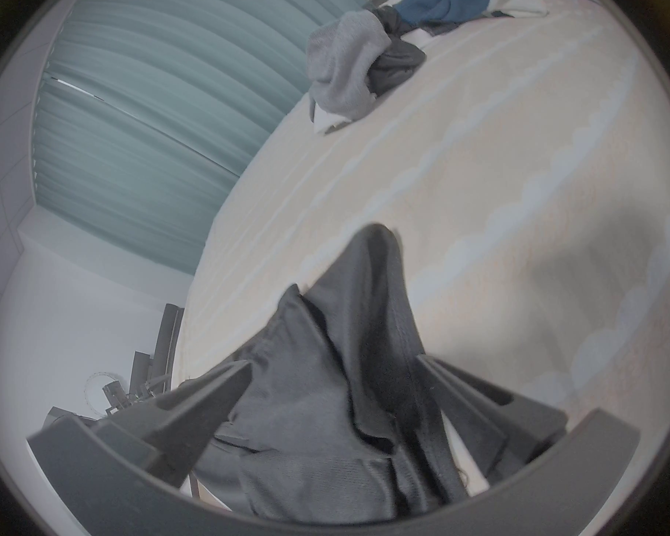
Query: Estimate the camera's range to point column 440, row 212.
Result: Close to 4.1 in.
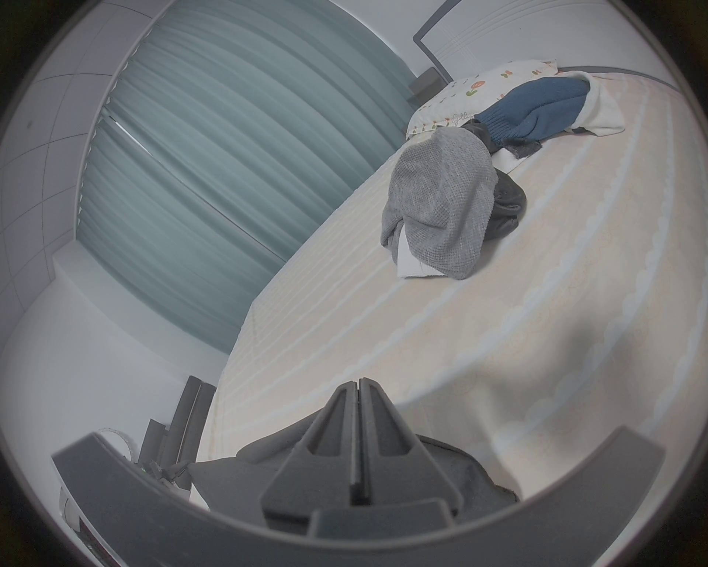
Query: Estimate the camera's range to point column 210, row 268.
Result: Close to 57.3 in.
